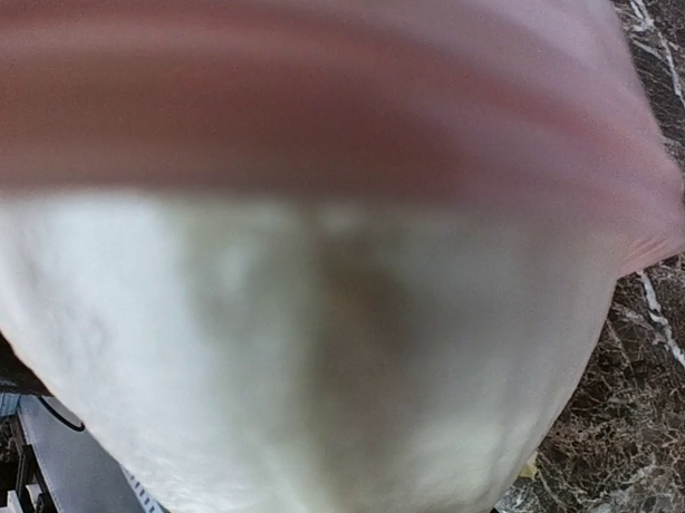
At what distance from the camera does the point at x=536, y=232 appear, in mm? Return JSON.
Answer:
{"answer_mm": 88}
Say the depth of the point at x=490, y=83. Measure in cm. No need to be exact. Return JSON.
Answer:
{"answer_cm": 9}
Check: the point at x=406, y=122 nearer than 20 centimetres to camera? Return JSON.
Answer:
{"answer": true}
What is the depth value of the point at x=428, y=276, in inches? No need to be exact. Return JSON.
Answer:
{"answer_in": 3}
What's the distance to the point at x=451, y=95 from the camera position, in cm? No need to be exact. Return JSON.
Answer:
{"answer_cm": 9}
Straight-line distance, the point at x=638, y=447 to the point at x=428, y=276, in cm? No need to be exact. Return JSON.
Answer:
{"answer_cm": 18}
